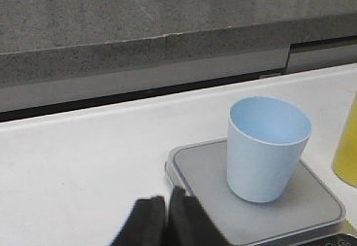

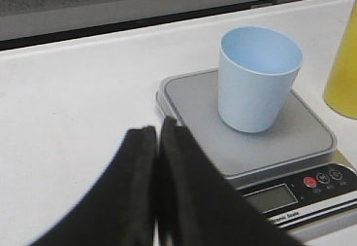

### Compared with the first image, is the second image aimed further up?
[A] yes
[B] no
[B] no

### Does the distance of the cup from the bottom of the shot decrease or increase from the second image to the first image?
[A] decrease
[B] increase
[A] decrease

